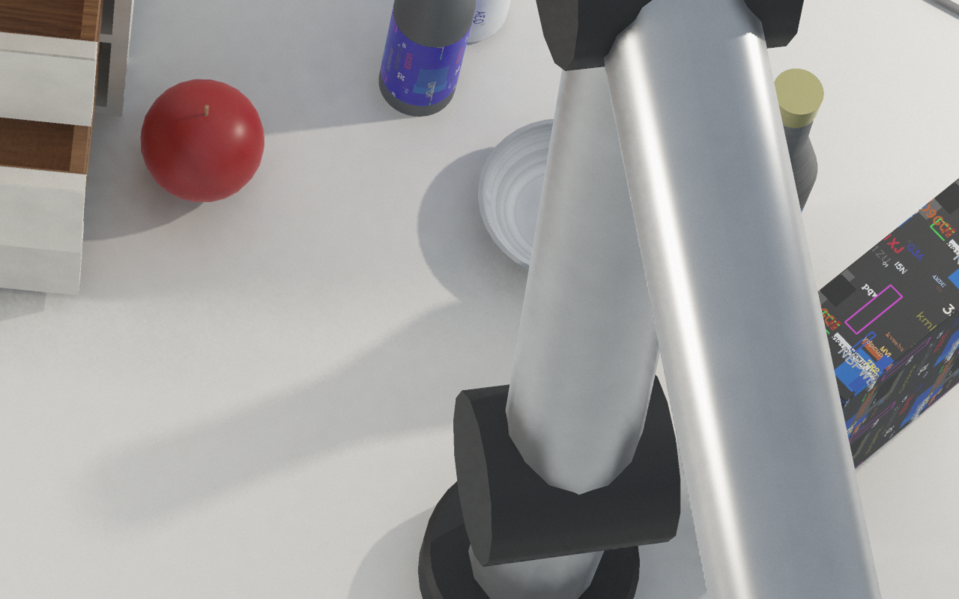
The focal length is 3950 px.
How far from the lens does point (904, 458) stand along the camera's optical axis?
2.441 meters

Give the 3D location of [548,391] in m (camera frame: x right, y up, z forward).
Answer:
(0.037, -0.049, 2.104)

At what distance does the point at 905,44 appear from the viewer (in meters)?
2.565

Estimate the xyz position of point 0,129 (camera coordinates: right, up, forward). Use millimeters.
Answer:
(-284, 100, 2341)

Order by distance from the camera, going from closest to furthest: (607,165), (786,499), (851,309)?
(786,499)
(607,165)
(851,309)

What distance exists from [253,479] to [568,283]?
16.59 inches

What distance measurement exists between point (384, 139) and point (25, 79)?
350 millimetres

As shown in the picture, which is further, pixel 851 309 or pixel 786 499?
pixel 851 309

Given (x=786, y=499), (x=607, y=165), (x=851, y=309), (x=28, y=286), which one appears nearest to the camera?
(x=786, y=499)

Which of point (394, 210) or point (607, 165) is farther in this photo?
point (394, 210)

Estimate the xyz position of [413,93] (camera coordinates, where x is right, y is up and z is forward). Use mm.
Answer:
(-41, 129, 2472)

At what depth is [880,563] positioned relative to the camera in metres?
2.410

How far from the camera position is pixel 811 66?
2550 millimetres

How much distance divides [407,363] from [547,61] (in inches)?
9.19

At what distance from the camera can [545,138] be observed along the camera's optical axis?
2484mm

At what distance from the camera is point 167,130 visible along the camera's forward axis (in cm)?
240.3

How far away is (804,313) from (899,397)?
1.932 feet

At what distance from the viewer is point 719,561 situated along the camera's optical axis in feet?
5.718

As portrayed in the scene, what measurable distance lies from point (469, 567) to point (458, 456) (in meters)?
0.116

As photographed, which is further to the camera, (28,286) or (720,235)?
(28,286)

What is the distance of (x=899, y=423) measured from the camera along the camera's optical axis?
242.2 cm

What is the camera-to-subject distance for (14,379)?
7.847 ft

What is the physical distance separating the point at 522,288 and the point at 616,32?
654 millimetres
